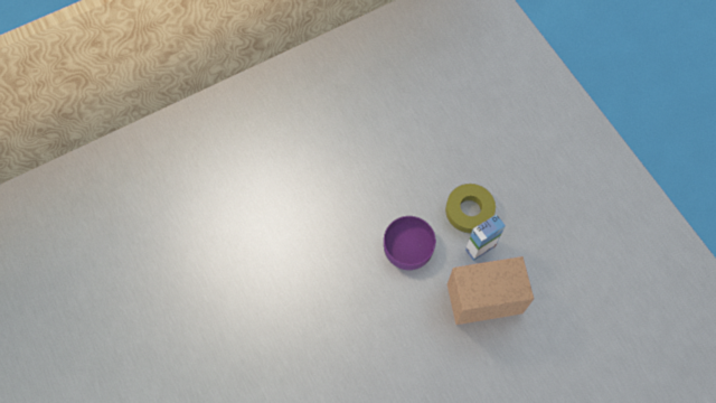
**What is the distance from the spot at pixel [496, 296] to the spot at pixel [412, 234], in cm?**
17.0

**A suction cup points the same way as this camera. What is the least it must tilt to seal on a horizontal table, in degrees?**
23

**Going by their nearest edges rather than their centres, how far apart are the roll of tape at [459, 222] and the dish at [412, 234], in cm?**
3.4

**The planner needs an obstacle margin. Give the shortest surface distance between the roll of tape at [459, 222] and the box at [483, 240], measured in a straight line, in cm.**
1.1

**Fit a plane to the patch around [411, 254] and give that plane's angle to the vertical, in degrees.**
90

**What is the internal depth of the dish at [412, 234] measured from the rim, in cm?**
2.3

